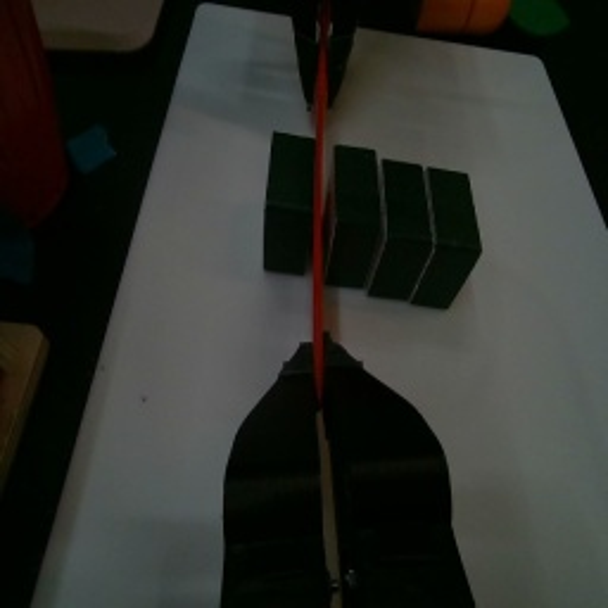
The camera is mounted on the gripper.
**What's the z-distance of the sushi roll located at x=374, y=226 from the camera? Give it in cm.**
15.3 cm

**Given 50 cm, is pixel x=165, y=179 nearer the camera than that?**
yes

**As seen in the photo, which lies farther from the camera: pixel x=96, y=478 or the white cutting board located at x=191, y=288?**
the white cutting board located at x=191, y=288

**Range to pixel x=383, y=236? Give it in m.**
0.153 m

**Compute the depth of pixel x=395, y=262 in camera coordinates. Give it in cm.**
16.0 cm

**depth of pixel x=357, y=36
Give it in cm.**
28.4 cm

